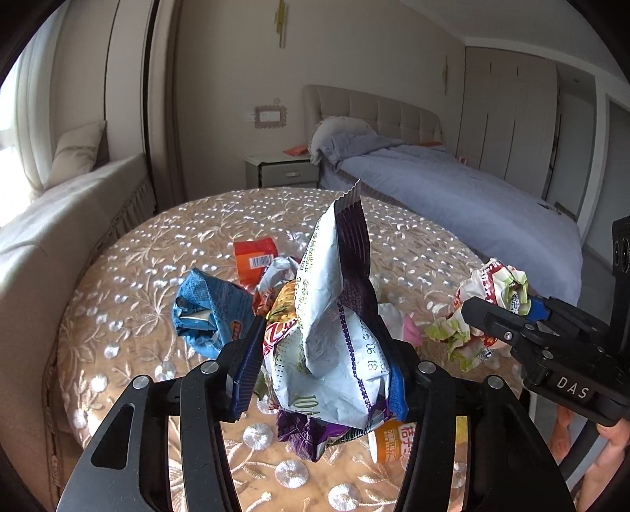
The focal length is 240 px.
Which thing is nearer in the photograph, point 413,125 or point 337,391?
point 337,391

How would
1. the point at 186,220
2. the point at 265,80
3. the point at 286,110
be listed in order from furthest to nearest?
the point at 286,110
the point at 265,80
the point at 186,220

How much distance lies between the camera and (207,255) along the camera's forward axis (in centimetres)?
36.5

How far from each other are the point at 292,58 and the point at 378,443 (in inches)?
88.27

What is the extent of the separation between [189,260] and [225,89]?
1728 millimetres

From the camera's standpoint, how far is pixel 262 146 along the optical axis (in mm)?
1785

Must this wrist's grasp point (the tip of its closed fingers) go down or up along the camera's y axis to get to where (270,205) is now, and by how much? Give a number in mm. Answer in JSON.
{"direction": "up", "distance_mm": 173}

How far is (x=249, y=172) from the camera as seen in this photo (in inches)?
68.62

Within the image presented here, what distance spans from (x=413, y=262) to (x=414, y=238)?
92 millimetres

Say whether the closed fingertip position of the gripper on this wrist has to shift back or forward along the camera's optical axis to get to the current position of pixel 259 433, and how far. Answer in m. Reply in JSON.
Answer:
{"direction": "forward", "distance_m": 0.025}

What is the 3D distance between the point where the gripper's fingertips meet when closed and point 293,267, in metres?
0.12

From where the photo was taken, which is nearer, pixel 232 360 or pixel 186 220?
pixel 232 360

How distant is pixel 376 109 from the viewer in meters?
1.97

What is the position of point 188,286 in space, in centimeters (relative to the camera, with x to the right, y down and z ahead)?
(-11.0, 1.9, 18.6)

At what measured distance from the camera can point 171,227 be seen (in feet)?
1.47

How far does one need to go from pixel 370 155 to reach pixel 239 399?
1757 millimetres

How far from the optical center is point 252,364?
8.6cm

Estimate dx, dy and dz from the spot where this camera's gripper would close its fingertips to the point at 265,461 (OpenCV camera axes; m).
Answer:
(-0.038, 0.116, 0.005)

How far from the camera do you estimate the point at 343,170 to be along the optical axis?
5.013 ft

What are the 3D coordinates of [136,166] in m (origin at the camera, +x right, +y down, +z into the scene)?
(-0.876, -0.472, 0.870)

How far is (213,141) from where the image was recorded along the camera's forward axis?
156.9 centimetres

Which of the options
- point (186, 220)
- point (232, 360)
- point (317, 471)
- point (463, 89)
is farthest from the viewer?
point (463, 89)

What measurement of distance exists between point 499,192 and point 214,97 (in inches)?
83.47

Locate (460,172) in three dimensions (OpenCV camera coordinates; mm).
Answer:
(1146, -724, 1577)

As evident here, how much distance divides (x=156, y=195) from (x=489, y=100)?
4.00m

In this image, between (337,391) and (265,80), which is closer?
(337,391)

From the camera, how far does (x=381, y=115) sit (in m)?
2.02
